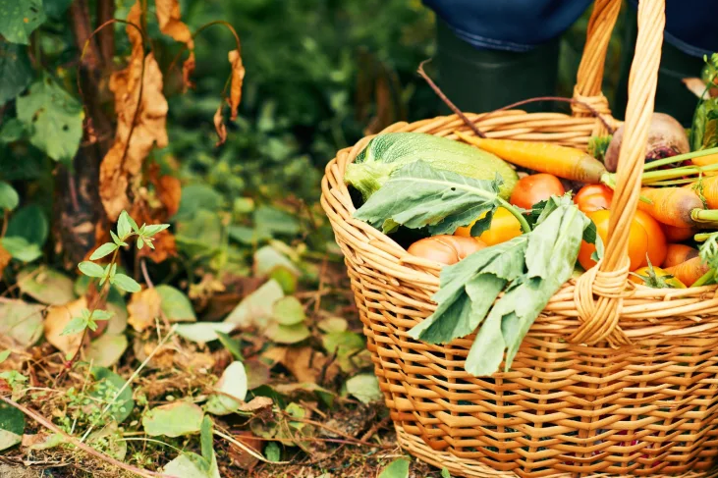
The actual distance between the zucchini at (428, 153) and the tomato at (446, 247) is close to 13.1 cm.
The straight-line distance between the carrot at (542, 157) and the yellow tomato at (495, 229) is 12.7 cm.
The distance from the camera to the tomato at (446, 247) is 110.1 cm.
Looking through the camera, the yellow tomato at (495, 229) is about 116.6 cm away.
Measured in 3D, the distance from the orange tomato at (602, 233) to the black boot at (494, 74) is 28.9 cm.
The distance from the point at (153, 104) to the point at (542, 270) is 48.7 cm.
